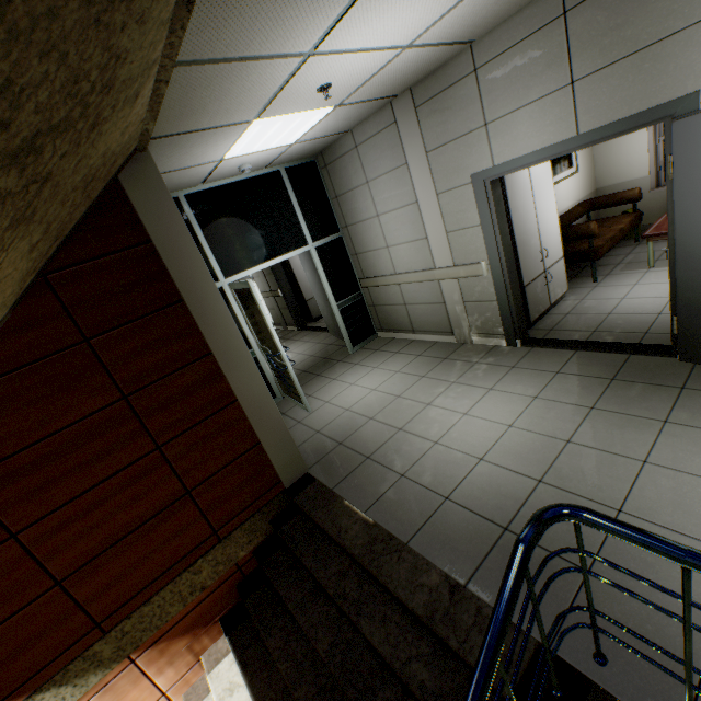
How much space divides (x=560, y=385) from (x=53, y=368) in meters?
4.39

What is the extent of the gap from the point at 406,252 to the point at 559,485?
370 centimetres

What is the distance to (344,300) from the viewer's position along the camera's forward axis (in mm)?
6281

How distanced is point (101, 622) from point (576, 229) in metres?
7.19

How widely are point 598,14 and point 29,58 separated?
12.3 feet

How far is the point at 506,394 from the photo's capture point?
3.75 metres

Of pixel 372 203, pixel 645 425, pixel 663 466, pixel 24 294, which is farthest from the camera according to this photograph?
pixel 372 203

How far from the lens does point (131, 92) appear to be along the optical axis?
1585mm

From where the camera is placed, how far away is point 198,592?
10.4ft

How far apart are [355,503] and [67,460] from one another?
225 centimetres

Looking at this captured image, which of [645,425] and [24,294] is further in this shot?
[645,425]

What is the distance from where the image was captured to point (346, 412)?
4.60 m

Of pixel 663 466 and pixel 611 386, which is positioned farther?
pixel 611 386

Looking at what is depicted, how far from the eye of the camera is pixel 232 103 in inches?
104

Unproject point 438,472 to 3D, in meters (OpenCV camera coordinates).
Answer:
(0.78, 1.08, 3.09)

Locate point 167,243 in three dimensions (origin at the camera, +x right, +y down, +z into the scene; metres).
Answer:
(-1.47, -0.85, 2.80)

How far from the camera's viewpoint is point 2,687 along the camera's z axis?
2.45 meters

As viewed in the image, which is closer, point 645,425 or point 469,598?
point 469,598

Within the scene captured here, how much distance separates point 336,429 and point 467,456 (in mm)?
1673

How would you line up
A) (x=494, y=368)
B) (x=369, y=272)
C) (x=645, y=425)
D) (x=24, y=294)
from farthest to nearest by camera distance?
1. (x=369, y=272)
2. (x=494, y=368)
3. (x=645, y=425)
4. (x=24, y=294)

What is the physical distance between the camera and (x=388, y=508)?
115 inches

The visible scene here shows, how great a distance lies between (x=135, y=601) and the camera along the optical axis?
2900 mm

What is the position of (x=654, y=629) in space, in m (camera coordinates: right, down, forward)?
(1.47, 1.35, 1.69)
